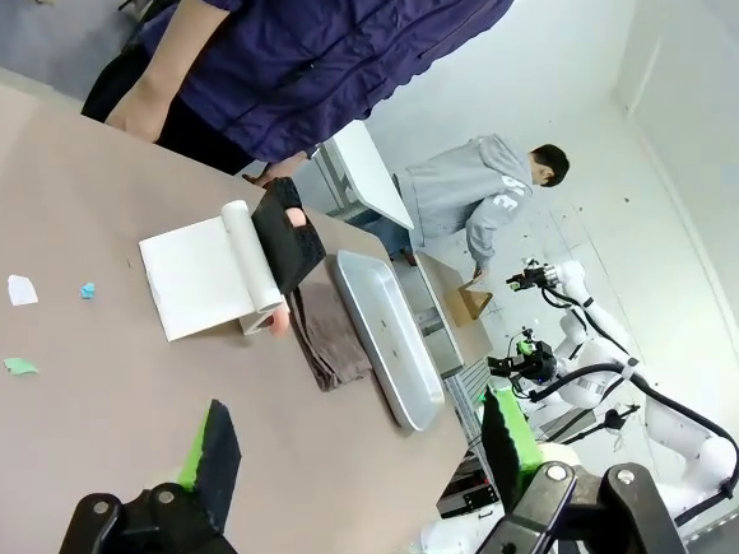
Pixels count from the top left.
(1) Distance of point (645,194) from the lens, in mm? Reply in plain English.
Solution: The range from the camera to point (645,194) is 3673 millimetres.
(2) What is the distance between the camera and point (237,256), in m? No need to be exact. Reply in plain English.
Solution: The distance between the lens and point (237,256) is 0.42 metres.
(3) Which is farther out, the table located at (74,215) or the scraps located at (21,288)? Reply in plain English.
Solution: Checking the table located at (74,215) against the scraps located at (21,288), the farther from the camera turns out to be the table.
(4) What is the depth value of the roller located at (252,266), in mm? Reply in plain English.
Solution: The estimated depth of the roller located at (252,266) from the camera is 412 millimetres.
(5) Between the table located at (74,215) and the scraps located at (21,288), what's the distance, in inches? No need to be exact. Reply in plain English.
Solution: The vector from the table located at (74,215) to the scraps located at (21,288) has a length of 4 inches.
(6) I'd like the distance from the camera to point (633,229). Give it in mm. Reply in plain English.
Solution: Along the camera's viewing axis, point (633,229) is 3680 millimetres out.
